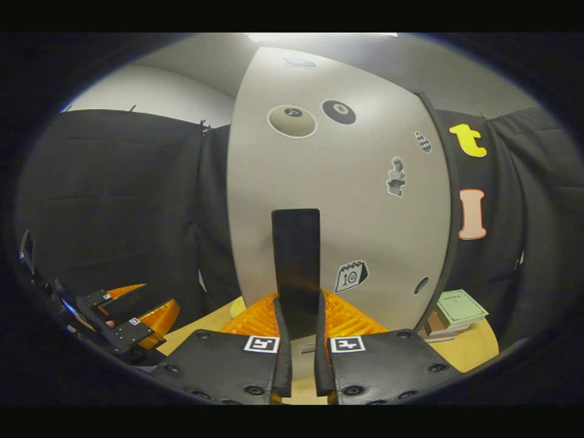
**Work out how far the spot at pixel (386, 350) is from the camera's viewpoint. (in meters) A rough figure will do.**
~0.06 meters

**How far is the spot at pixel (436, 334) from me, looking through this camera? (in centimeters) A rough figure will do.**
~39 centimeters

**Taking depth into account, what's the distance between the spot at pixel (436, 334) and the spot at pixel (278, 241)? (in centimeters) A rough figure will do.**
~66 centimeters

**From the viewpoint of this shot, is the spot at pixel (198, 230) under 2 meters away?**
yes

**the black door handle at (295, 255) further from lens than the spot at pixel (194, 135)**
no

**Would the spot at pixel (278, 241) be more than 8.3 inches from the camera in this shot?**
no

